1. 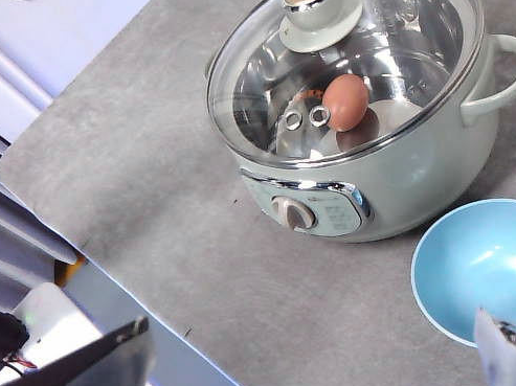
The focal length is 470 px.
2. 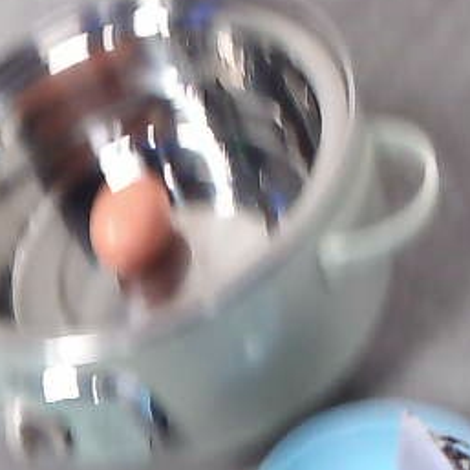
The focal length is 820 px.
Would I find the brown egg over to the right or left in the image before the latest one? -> right
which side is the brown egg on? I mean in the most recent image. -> left
